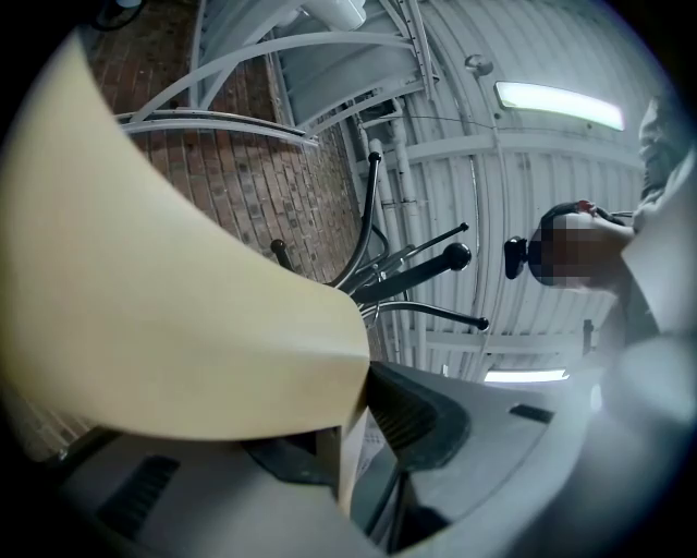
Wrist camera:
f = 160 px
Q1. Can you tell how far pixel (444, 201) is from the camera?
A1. Its depth is about 128.0 cm.

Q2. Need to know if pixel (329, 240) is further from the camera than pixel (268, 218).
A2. yep

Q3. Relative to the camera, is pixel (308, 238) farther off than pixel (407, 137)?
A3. nope

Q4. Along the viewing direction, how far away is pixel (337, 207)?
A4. Maybe 102.9 cm.

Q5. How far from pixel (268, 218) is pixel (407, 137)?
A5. Just about 144.6 cm.

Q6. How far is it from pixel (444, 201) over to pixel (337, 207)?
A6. About 100.3 cm.

